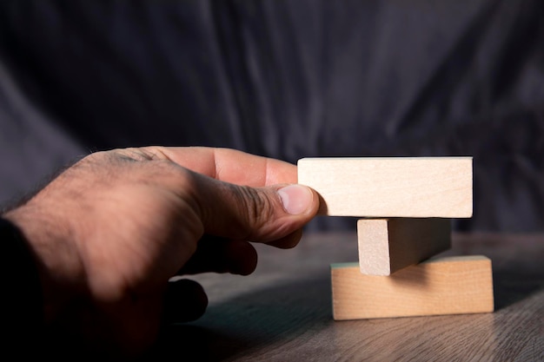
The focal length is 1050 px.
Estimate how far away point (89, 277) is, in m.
0.411
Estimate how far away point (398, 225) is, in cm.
46.6
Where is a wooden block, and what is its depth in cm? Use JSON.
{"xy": [390, 185], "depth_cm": 44.8}
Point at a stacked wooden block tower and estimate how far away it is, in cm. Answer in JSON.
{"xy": [401, 235], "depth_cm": 46.6}
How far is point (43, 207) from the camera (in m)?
0.426
